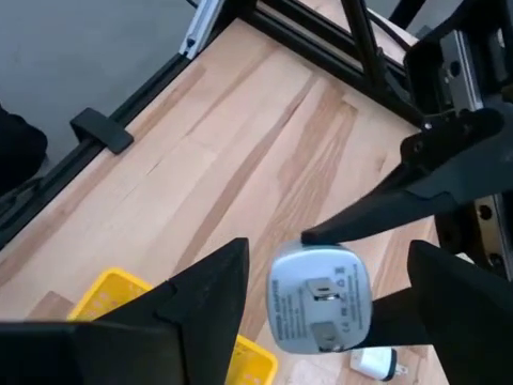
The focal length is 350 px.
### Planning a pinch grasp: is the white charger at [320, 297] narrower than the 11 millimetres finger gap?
No

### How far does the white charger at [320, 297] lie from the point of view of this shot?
I'd estimate 9.2 centimetres.

